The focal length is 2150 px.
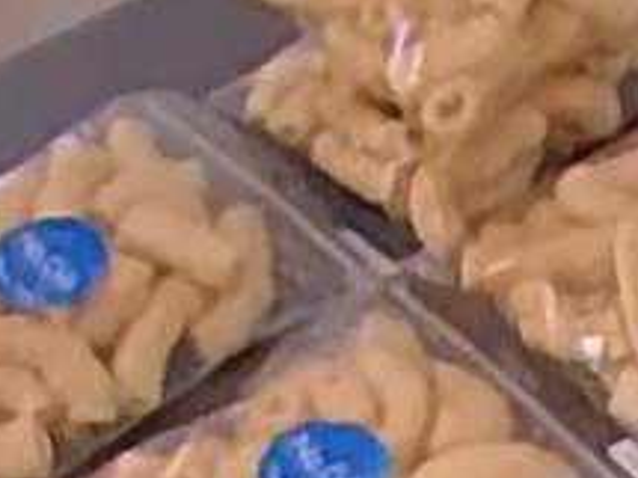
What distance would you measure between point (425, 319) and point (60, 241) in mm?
93

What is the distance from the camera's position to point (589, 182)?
0.559 metres

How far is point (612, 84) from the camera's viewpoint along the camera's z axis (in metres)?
0.597

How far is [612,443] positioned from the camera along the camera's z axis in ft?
1.654

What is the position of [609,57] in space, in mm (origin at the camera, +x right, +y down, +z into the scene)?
(79, -49, 589)

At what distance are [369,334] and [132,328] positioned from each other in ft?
0.191

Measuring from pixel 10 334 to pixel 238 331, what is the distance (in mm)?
59

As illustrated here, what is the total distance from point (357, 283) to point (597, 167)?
2.84 inches

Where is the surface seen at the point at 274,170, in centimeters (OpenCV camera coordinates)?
(-1.2, -1.9, 58.7)

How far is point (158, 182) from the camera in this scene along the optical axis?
0.567 m

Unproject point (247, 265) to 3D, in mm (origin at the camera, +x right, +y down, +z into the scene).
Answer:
(-18, 7, 549)

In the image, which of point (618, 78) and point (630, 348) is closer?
point (630, 348)

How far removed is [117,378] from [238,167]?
0.274 feet

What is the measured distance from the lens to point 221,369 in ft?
1.743

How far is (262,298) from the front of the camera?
1.794 ft

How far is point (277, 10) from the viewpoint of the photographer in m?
0.584

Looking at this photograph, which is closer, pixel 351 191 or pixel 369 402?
pixel 369 402

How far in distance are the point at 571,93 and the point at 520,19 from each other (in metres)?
0.035

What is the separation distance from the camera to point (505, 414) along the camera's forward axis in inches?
20.08

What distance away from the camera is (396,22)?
21.95 inches
